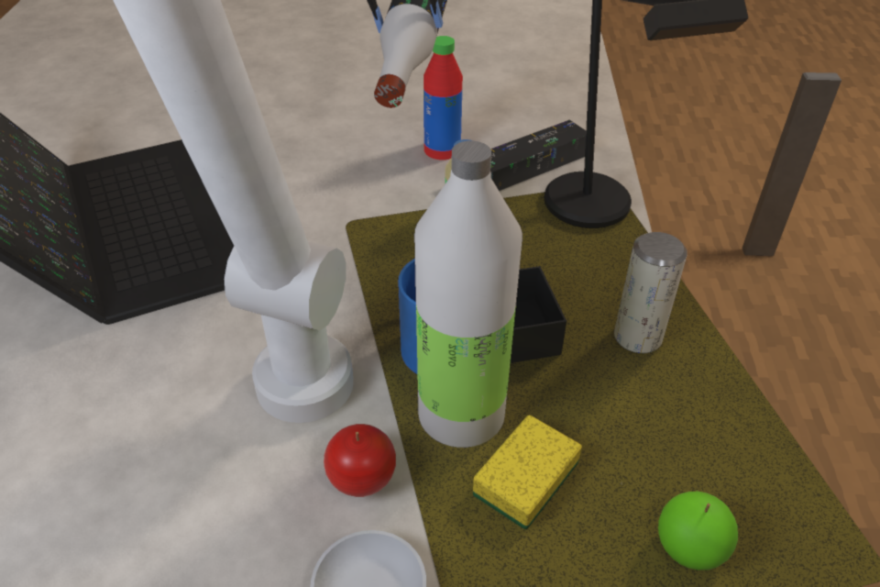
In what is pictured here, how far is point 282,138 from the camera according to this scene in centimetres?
118.1

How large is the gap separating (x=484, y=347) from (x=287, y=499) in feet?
0.775

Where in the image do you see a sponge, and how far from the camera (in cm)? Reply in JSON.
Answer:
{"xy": [526, 471], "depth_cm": 71.5}

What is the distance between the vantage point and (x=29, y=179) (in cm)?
95.8

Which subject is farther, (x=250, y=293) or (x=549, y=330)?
(x=549, y=330)

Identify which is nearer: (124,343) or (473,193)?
(473,193)

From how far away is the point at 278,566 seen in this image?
26.70 inches

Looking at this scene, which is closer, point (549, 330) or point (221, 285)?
point (549, 330)

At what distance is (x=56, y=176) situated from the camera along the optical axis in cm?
103.9

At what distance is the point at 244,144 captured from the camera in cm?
54.7

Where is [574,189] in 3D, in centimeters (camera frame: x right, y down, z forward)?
(18.1, -14.0, 105.7)

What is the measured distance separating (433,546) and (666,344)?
357 mm

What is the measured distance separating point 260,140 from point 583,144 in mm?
669

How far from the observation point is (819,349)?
1.944 meters

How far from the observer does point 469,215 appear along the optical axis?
0.600 metres

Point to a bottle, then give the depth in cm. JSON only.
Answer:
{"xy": [466, 302], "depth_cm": 63.6}

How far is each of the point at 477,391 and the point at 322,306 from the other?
0.525 ft

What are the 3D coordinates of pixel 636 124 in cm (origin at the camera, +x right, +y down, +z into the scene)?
(68.3, -58.8, 272.4)

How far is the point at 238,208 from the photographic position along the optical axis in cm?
59.2
